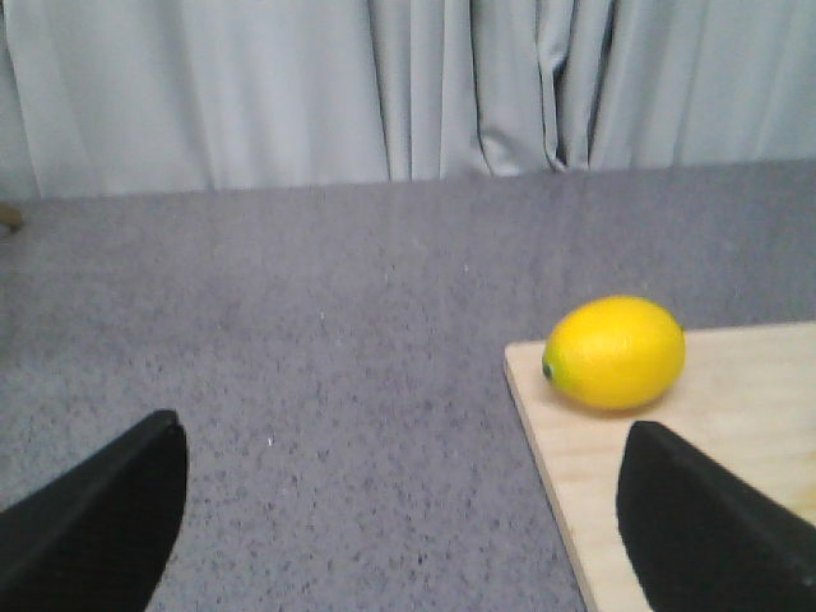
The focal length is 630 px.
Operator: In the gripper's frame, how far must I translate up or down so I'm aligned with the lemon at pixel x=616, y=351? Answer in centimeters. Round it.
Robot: 9 centimeters down
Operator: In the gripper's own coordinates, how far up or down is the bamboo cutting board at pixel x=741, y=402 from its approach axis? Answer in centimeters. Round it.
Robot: 14 centimeters down
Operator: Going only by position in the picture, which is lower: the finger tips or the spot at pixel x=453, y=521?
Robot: the spot at pixel x=453, y=521
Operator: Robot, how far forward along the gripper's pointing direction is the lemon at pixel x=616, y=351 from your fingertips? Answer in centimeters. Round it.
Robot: roughly 21 centimeters
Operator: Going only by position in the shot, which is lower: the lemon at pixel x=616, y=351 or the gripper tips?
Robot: the gripper tips
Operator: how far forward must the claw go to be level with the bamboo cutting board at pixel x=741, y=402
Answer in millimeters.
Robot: roughly 239 millimeters
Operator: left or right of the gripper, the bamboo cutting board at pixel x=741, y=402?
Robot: right
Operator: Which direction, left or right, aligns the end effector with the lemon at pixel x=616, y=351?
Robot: right
